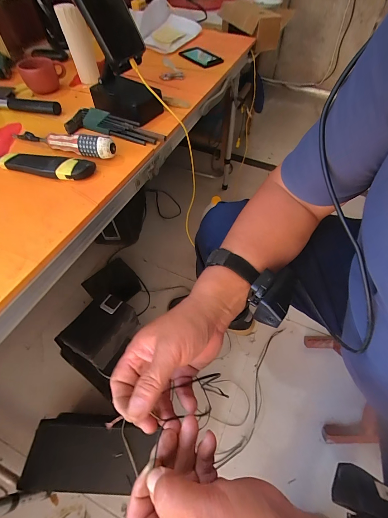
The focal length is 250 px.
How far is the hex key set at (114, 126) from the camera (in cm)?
44.6
